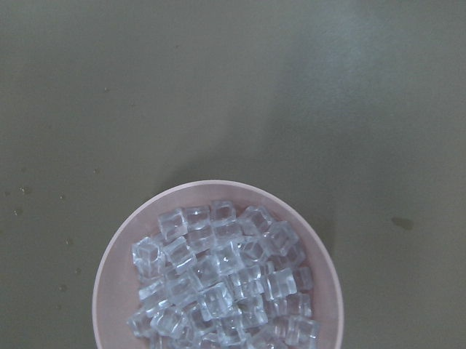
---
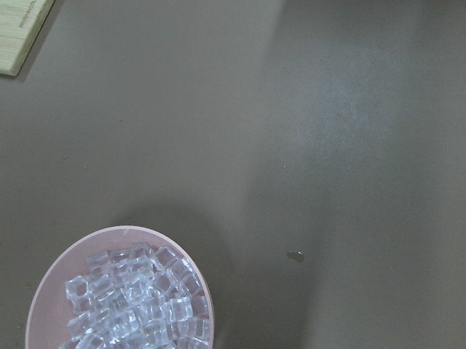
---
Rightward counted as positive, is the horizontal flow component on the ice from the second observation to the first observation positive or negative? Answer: positive
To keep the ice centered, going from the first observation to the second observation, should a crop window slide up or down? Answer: down
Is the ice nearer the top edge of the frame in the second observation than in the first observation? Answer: no
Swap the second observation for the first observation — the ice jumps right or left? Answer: right
